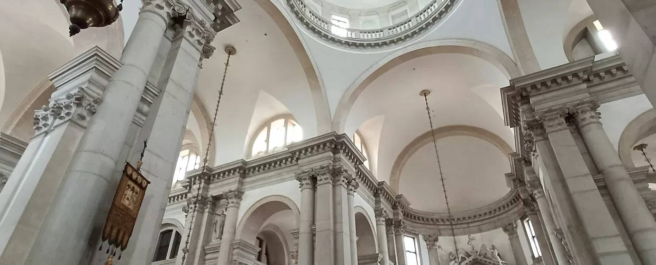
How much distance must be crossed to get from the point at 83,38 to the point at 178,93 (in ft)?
9.97

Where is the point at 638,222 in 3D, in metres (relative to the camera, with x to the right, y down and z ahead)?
(6.33, 1.84, 7.38)

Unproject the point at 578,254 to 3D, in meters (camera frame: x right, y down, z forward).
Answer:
(5.46, 2.66, 7.89)

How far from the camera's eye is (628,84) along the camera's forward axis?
9.07 meters

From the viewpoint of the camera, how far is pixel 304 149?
12.5 metres

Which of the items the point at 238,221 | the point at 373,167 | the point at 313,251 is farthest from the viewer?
the point at 373,167

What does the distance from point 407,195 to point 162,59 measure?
16387 mm

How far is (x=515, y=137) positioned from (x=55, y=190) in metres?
12.2

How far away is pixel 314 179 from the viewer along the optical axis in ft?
39.7

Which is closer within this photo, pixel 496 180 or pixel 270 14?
pixel 270 14

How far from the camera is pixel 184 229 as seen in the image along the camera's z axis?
45.1 feet

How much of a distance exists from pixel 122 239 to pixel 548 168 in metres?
9.22

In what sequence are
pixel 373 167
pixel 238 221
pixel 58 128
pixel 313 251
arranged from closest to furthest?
pixel 58 128
pixel 313 251
pixel 238 221
pixel 373 167

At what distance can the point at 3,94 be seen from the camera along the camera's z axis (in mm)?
9492

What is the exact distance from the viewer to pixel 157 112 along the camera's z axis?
5.16m

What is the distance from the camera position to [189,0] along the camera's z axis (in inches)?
244

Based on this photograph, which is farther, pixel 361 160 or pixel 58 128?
pixel 361 160

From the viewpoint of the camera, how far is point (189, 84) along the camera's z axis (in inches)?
232

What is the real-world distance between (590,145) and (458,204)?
37.8 feet

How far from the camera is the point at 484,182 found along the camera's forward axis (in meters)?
19.0

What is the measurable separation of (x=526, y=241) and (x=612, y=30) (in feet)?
54.1

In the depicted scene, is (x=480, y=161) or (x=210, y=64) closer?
(x=210, y=64)

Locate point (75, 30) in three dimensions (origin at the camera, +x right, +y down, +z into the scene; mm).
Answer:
(-2554, -1029, 3664)
